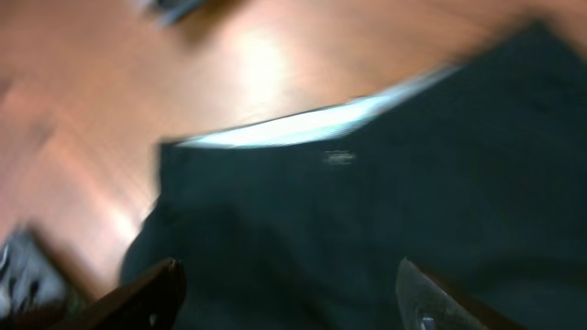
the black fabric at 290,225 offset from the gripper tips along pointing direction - 18.7 cm
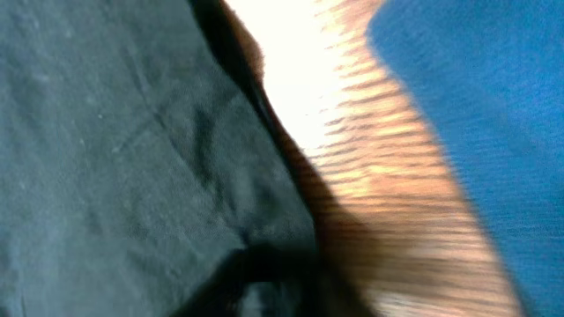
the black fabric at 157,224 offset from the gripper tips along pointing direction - 1.6 cm
